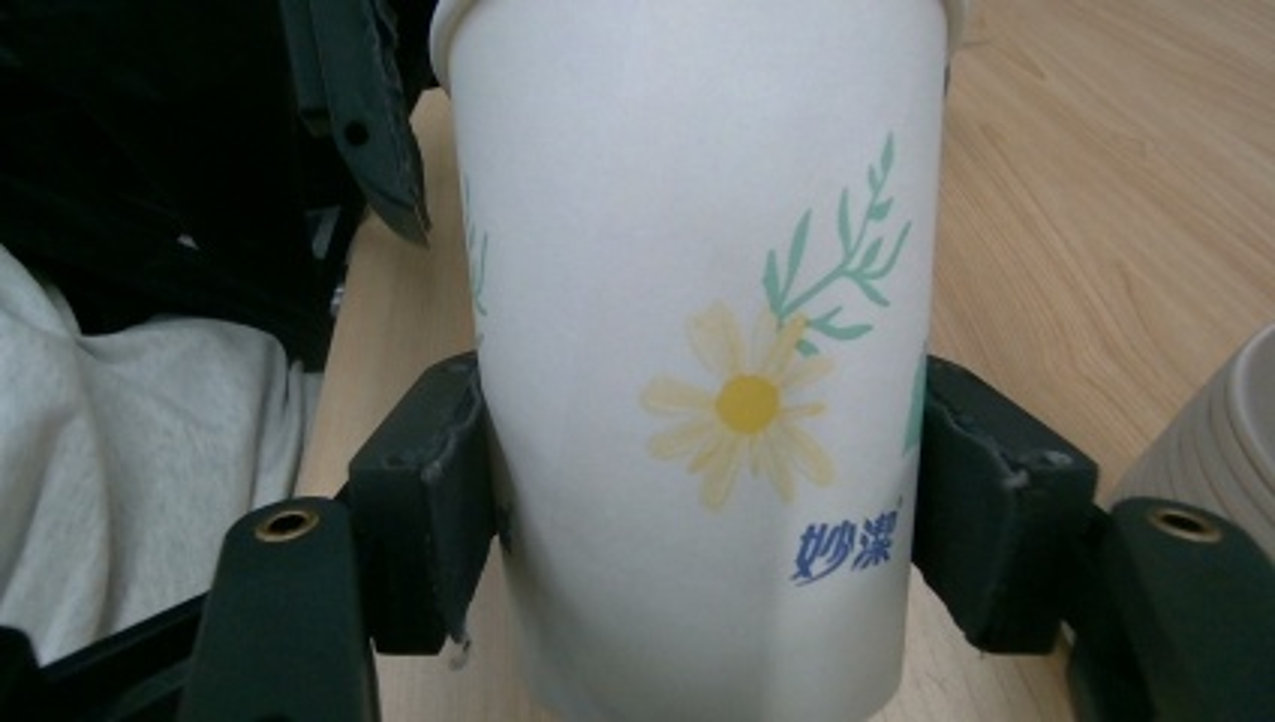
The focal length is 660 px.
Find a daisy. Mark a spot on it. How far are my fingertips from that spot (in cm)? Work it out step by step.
Where the fingertips would meet: pixel (688, 398), depth ≈ 11.2 cm
Daisy: pixel (750, 407), depth ≈ 6.9 cm
Forward = object depth - fingertip depth = 6.9 - 11.2 = -4.3 cm
Right of the fingertips ≈ 0.3 cm
Down from the fingertips ≈ -0.2 cm
Straight-line distance = √(forward² + right² + down²) = √((-4.3)² + 0.3² + (-0.2)²) = 4.3 cm
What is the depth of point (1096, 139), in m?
0.34
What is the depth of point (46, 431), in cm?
18.8
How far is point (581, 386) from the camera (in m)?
0.07
